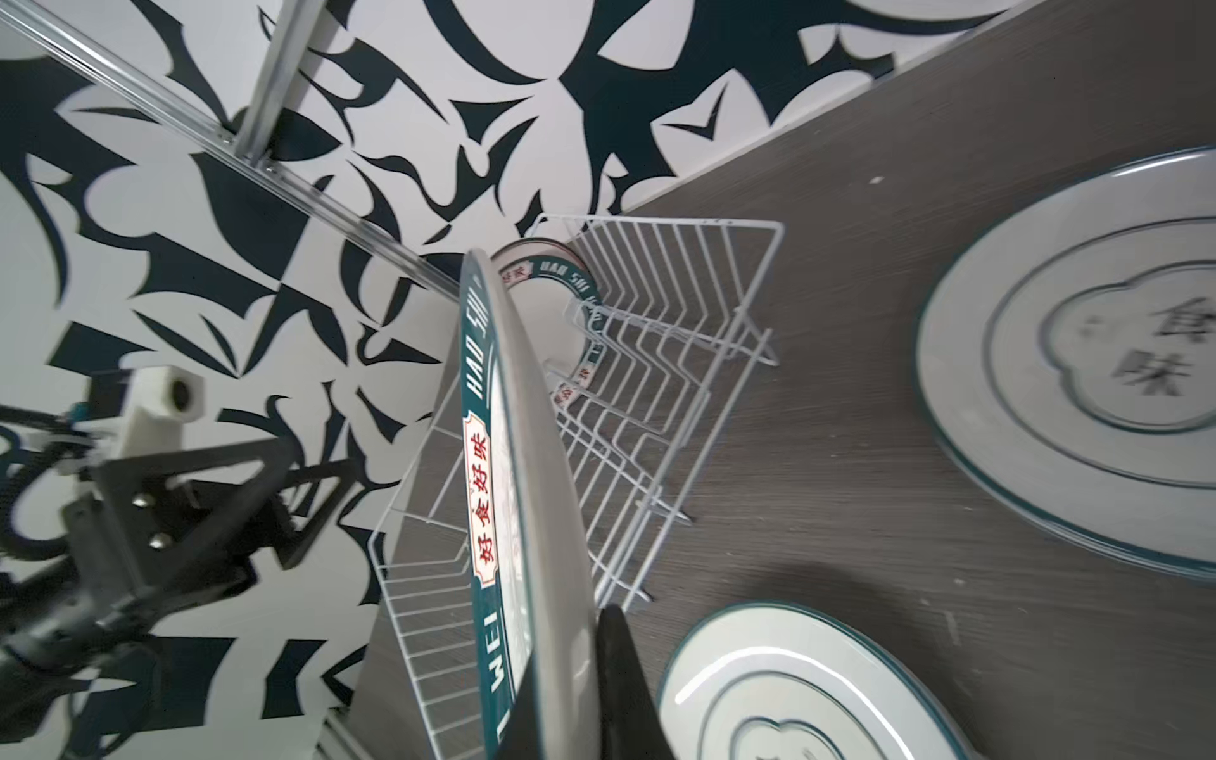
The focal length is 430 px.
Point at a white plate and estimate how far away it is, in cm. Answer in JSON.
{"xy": [1066, 344], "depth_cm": 23.5}
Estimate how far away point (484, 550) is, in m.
0.164
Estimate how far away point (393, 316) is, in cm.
82.1
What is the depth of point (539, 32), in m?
0.477
